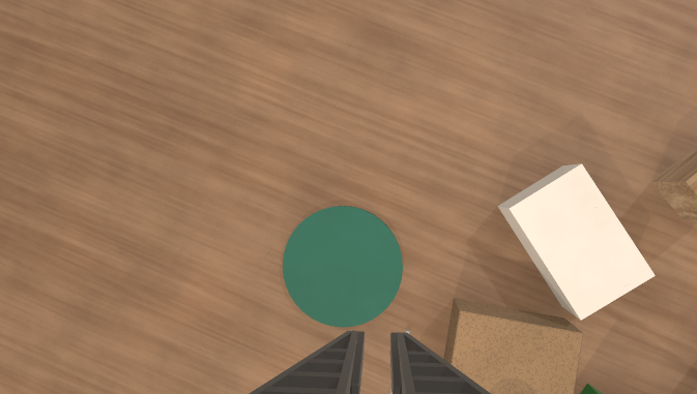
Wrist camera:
The distance from the camera to the block at (576, 240) is 263 millimetres.
The camera sees the coaster at (342, 266) at a depth of 310 millimetres.
The box at (517, 358) has a depth from the camera of 269 millimetres.
The camera depth at pixel (58, 77) is 337 millimetres.
The camera's distance to pixel (442, 71) comes out to 300 millimetres.
The range from the camera to pixel (65, 41) is 336 millimetres.
Pixel (453, 32) sits 298 millimetres from the camera.
